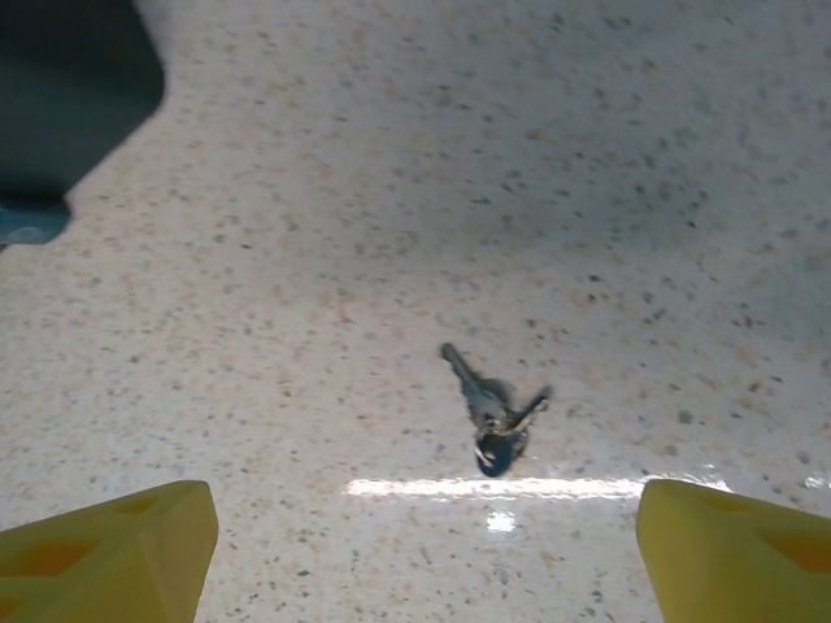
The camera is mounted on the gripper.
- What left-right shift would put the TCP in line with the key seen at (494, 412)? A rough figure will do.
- right 21 mm
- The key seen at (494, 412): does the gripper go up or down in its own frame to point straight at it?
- down
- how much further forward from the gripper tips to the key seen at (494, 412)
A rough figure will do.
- about 57 mm
